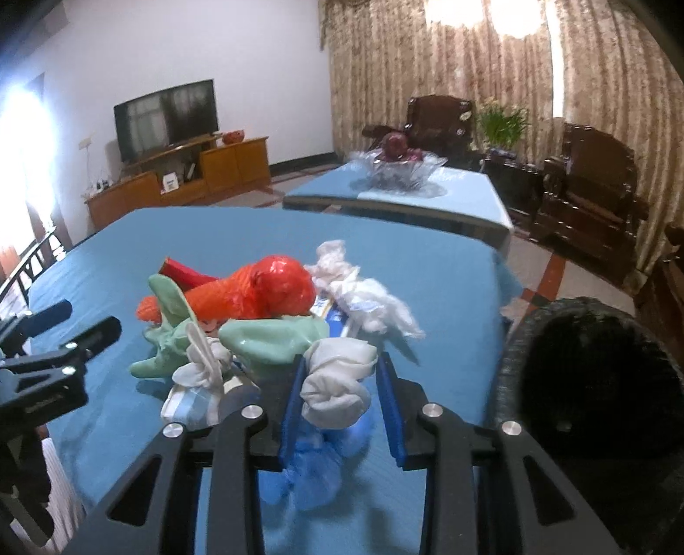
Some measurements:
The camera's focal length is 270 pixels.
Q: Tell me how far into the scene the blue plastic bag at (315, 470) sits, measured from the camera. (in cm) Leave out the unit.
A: 13.3
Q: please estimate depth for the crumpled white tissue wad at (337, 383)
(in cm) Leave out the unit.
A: 9.7
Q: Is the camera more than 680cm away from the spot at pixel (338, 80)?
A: Nope.
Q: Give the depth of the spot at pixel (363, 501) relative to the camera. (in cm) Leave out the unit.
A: 13.0
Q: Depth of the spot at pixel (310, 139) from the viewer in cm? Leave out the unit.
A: 351.0
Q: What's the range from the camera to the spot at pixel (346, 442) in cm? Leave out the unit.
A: 15.2
